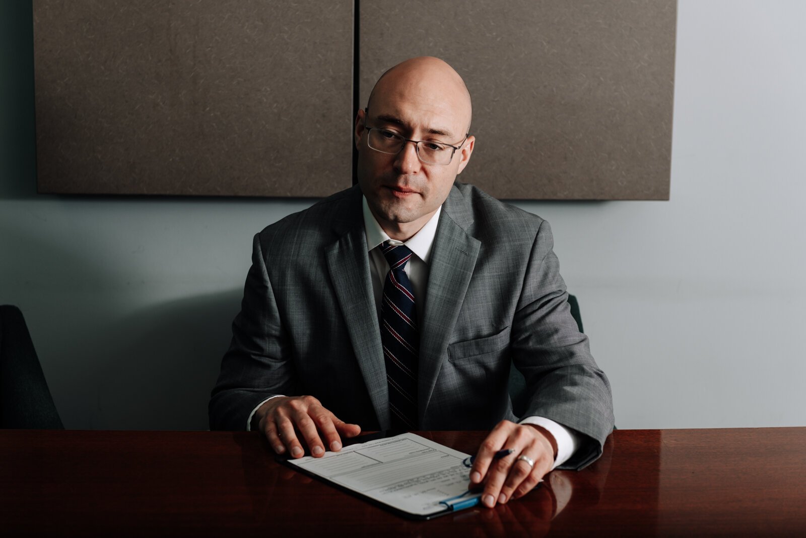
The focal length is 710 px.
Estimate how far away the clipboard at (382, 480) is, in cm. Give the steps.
Edge pixels: (286, 461), (480, 497)
Physical size ≈ 29.4 cm
Size in the image = √((480 - 286)² + (497 - 461)²) = 197 px
Depth = focal length · physical size / size in the image = 710 · 29.4 / 197 = 106.0 cm
